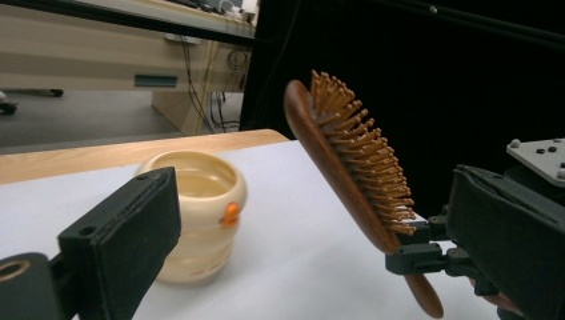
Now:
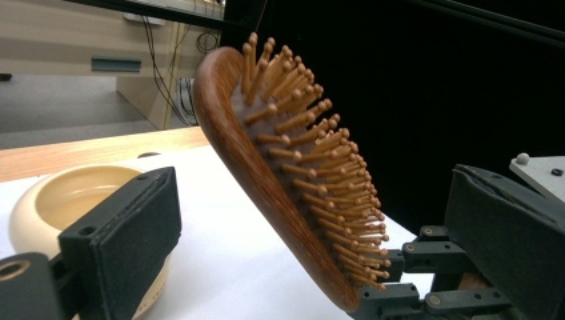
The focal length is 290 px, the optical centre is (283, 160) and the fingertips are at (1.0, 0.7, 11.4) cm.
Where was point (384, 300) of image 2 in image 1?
[415, 255]
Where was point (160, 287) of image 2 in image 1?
[223, 258]
